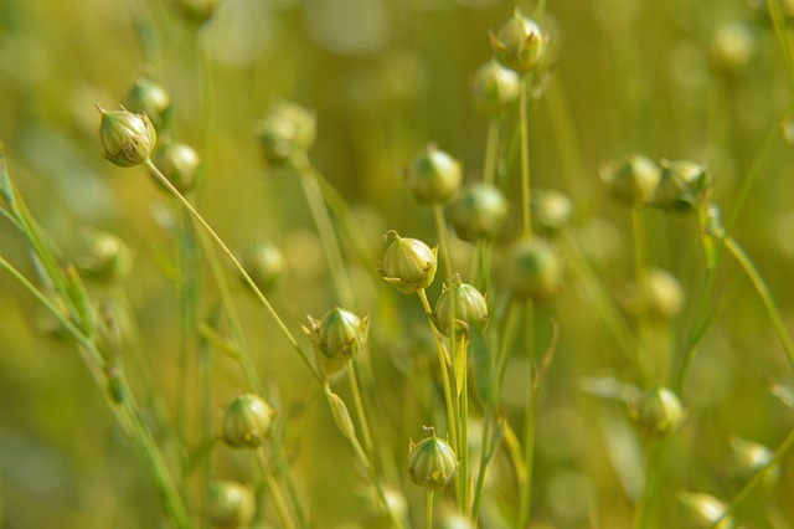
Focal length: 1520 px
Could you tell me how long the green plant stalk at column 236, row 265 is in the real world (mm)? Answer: 35
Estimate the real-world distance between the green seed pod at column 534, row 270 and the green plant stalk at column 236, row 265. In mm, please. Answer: 37
